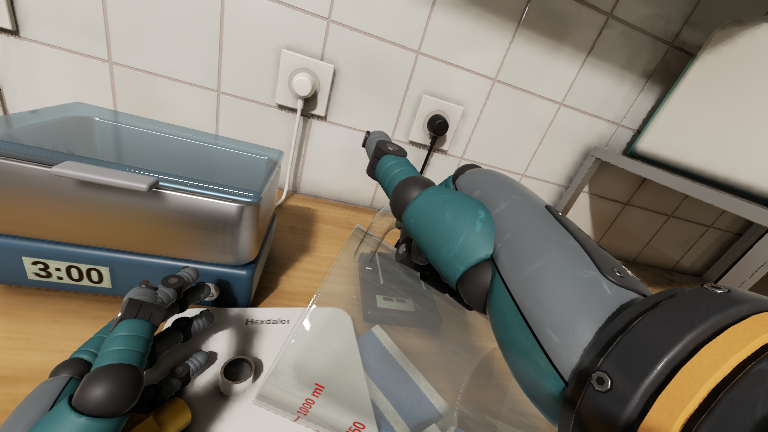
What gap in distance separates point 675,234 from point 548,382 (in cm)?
102.5

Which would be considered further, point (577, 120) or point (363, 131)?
point (577, 120)

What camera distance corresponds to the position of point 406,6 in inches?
18.07

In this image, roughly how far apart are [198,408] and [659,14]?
839 millimetres

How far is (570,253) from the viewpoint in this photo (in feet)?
0.265

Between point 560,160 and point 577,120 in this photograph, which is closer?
point 577,120

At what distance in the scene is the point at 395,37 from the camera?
477mm

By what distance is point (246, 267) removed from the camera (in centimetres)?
28.4

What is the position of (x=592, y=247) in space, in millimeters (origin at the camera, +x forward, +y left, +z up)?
(85, -60, -9)

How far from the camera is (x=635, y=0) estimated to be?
497 millimetres

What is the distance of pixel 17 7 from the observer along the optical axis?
1.315ft

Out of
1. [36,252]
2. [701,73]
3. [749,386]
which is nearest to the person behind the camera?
[749,386]

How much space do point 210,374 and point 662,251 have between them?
1067 mm

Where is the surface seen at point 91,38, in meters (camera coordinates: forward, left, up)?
(0.427, 0.424, 0.258)

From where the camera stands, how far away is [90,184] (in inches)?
8.78

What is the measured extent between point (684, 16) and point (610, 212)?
39.5cm

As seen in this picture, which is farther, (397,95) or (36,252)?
(397,95)

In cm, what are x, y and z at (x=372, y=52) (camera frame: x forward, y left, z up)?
(48.3, 1.9, 26.8)

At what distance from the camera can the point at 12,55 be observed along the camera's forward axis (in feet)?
1.393

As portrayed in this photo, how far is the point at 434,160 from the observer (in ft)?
1.932

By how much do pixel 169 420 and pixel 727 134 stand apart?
28.68 inches

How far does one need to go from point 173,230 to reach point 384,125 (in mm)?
387

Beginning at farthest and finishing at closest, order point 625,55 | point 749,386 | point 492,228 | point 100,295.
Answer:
point 625,55
point 100,295
point 492,228
point 749,386
